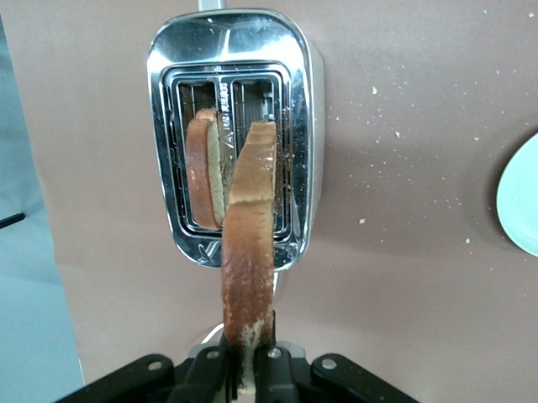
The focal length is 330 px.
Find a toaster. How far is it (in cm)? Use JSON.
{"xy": [235, 33], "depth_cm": 26.5}
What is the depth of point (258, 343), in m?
0.123
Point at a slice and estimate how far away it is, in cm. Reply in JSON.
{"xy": [250, 251], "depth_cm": 11.4}
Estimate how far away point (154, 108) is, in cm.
30.5
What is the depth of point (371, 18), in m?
0.397
